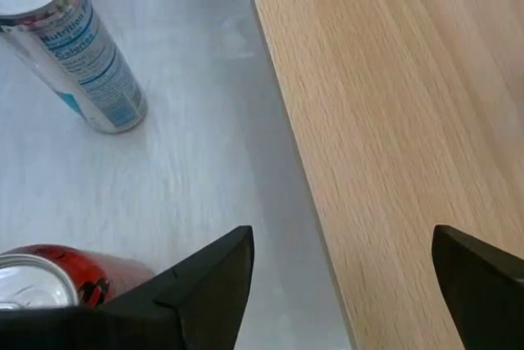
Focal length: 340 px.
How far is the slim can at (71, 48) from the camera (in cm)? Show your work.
Actual span ~ 5.2 cm
Endpoints: (42, 80), (100, 19)
Span in the image = sqrt((100 - 42)**2 + (80 - 19)**2) = 84 px
Depth = focal length * actual span / span in the image = 340 * 5.2 / 84 = 21.0 cm
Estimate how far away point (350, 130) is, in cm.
16.2
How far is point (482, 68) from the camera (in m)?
0.188
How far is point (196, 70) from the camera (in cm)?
31.6
